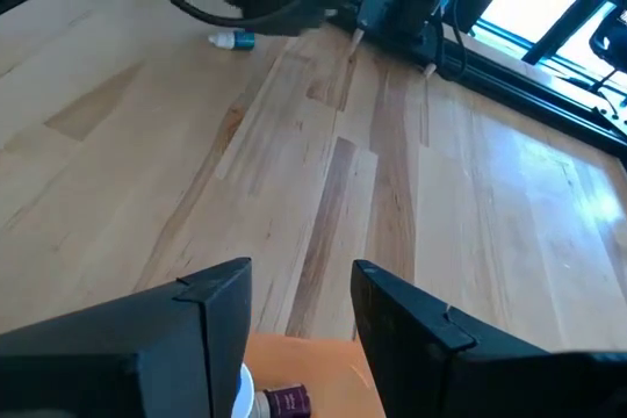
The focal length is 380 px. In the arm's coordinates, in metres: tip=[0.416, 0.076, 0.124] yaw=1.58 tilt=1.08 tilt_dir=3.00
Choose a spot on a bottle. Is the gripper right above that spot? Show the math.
Bottle: pixel (238, 40)
Going straight down, the gripper lands at: (224, 389)
Offset right in the image ≈ -0.018 m (measured in the arm's xy plane; from this camera angle, the point appears right of the landing spot)
Offset up in the image ≈ 0.338 m
Image right, in the arm's axes = (cos(yaw), sin(yaw)) = (cos(1.58), sin(1.58)) = (-0.009, 1.000)
Image up, in the arm's axes = (-sin(yaw), cos(yaw)) = (-1.000, -0.009)
Move = offset right * image right + offset up * image up = -0.018 * (-0.009, 1.000) + 0.338 * (-1.000, -0.009) = (-0.338, -0.021) m
Target = tip + move = (0.416, 0.076) + (-0.338, -0.021) = (0.078, 0.055) m
Length of the move = sqrt((-0.338)^2 + (-0.021)^2) = 0.339 m
Lined up (within 0.02 m)? 0.339 >= 0.02, so no
